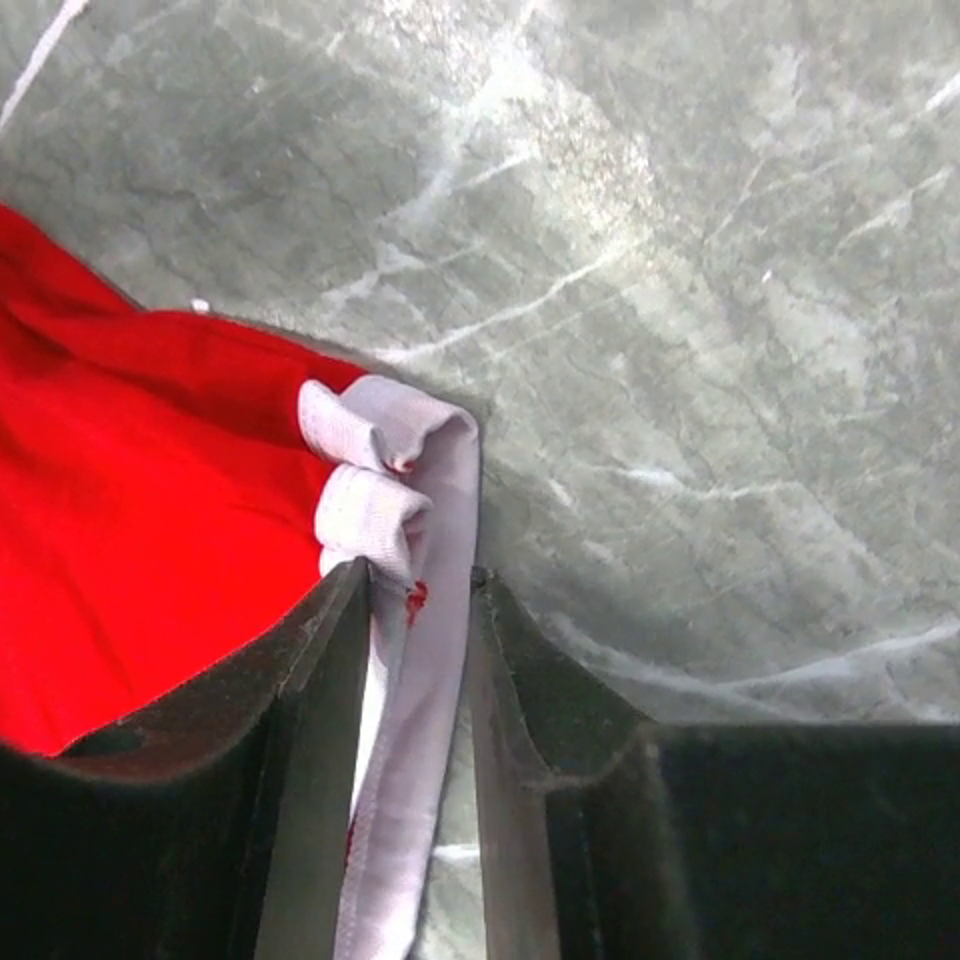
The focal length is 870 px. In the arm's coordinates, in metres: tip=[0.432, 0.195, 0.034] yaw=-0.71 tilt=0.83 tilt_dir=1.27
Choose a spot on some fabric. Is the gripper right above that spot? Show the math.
Fabric: pixel (81, 475)
Where the gripper would land: (450, 565)
Offset right in the picture: about -0.089 m
Offset up in the picture: about 0.013 m
Picture right, in the arm's axes = (cos(yaw), sin(yaw)) = (cos(-0.71), sin(-0.71)) = (0.758, -0.652)
Picture up, in the arm's axes = (-sin(yaw), cos(yaw)) = (0.652, 0.758)
Move = offset right * picture right + offset up * picture up = -0.089 * (0.758, -0.652) + 0.013 * (0.652, 0.758) = (-0.059, 0.068) m
New position = tip + move = (0.432, 0.195) + (-0.059, 0.068) = (0.373, 0.263) m
Distance to move = sqrt((-0.059)^2 + 0.068^2) = 0.090 m
Lined up (within 0.02 m)? 0.090 >= 0.02, so no
